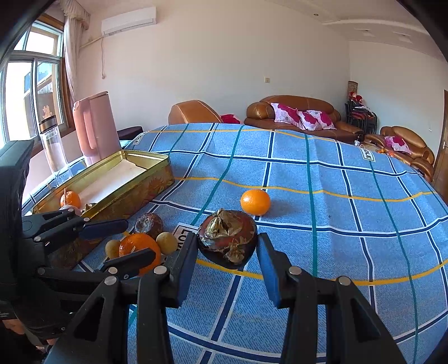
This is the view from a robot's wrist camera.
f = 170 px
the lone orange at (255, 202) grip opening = 4 centimetres.
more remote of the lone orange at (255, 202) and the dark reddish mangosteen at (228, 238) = The lone orange.
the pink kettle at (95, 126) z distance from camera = 35 centimetres.
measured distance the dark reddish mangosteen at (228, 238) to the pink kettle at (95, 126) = 49 centimetres.
